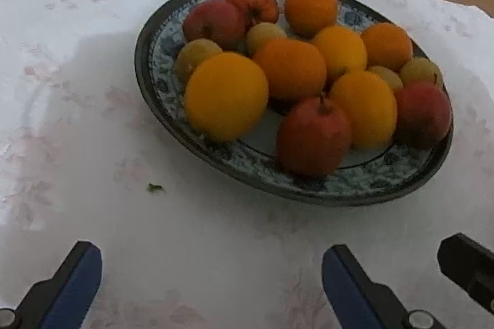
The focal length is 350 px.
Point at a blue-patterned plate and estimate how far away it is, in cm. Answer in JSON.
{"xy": [368, 178], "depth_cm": 14.2}
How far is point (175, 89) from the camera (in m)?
0.164
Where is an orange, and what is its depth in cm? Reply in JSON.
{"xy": [225, 98], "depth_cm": 13.2}
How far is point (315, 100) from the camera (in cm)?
13.4
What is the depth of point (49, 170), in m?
0.144
